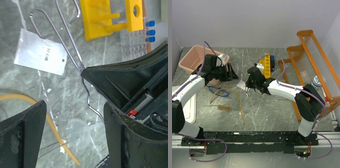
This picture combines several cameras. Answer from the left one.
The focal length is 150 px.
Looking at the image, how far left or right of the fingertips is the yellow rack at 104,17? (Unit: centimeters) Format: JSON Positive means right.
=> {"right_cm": 5.0}
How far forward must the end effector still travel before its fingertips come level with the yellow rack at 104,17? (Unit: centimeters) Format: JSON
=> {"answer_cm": 20.5}
